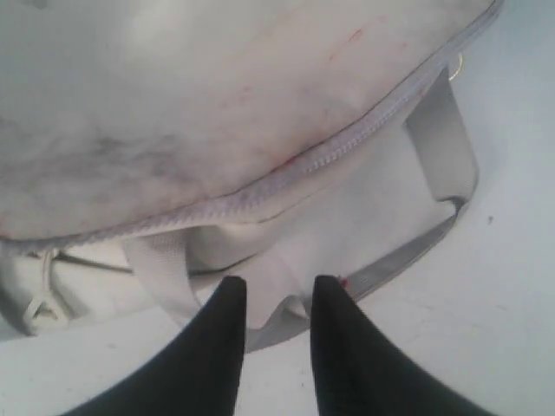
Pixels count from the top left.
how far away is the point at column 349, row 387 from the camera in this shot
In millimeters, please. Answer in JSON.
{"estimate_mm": 76}
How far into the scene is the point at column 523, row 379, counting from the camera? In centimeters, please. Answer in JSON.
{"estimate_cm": 30.4}
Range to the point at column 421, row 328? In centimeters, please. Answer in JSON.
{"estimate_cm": 29.7}
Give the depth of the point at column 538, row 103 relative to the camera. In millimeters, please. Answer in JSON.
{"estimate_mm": 371}
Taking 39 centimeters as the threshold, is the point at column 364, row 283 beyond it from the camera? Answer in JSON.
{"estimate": false}
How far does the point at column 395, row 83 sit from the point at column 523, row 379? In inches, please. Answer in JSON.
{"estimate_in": 9.2}
